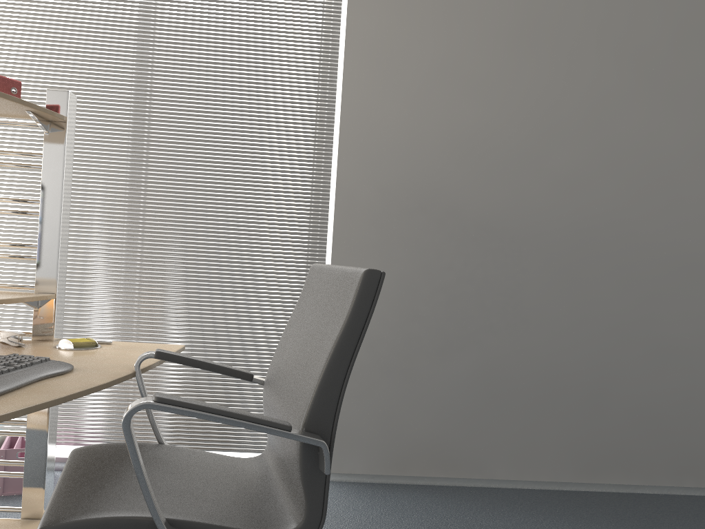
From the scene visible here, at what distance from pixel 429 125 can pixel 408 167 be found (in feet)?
0.75

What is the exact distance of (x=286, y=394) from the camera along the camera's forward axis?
1.45m

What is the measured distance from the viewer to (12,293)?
6.38 ft

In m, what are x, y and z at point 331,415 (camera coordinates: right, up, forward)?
(-0.04, -0.32, 1.27)

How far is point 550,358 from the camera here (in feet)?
9.92

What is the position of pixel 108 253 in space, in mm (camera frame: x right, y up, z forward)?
(-1177, 55, 2945)

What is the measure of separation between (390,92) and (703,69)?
5.20 ft

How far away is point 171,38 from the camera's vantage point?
2.95m

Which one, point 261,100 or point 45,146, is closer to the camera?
point 45,146

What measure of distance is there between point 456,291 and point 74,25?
88.0 inches

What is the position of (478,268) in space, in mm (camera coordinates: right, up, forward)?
(616, -19, 2994)

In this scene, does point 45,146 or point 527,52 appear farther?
point 527,52

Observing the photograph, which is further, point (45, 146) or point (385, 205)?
point (385, 205)

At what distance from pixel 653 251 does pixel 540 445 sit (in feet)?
3.67

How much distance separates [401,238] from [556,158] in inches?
34.1

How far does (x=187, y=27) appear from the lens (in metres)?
2.96

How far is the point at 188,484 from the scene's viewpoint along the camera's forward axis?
54.6 inches

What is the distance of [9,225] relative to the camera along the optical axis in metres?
2.91

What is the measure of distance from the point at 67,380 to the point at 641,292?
105 inches

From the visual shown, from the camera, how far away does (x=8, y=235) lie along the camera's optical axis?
115 inches

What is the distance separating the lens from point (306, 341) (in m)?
1.47
